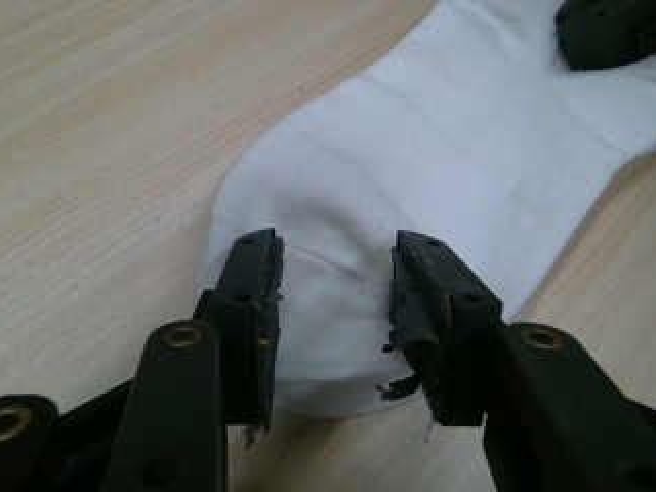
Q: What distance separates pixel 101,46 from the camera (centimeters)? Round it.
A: 14 centimeters
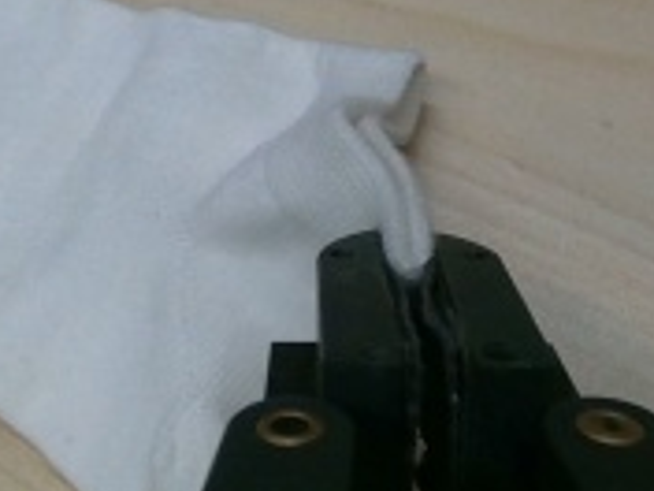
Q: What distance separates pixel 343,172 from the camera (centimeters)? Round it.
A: 11 centimeters
